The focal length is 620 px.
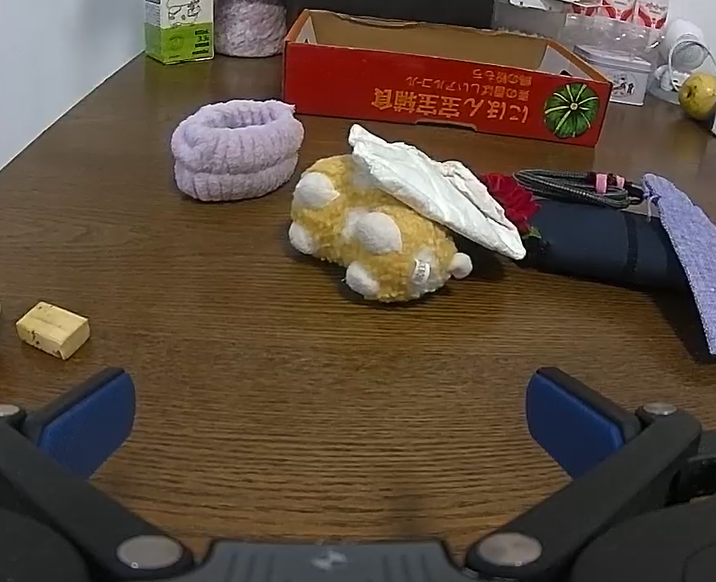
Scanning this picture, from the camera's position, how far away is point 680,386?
29.0 centimetres

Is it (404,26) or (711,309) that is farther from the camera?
(404,26)

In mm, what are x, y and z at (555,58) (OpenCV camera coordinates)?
(253, -288, 708)

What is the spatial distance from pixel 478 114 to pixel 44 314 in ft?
1.459

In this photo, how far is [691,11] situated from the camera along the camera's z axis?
0.828 meters

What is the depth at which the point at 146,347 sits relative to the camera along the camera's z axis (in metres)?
0.279

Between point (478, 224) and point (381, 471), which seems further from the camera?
point (478, 224)

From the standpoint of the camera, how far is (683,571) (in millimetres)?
56

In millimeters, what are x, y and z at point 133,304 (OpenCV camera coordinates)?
(-117, 9, 306)

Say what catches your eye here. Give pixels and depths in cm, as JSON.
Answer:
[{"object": "yellow plush toy", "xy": [376, 241], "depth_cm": 29.8}, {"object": "small yellow block", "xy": [53, 329], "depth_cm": 26.0}, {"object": "open red cardboard box", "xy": [446, 85], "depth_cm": 55.5}, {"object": "white cloth", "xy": [434, 192], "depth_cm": 31.3}, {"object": "lilac headband", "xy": [238, 160], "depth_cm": 38.0}]

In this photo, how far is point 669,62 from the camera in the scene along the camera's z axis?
0.809 meters

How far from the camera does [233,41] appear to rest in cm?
75.2

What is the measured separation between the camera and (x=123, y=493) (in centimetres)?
21.1

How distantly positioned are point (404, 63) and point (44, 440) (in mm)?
516

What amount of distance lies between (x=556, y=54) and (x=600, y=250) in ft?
1.480

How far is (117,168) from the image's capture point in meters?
0.442

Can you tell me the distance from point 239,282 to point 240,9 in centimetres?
54.1

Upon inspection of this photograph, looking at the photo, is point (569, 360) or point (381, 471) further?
point (569, 360)
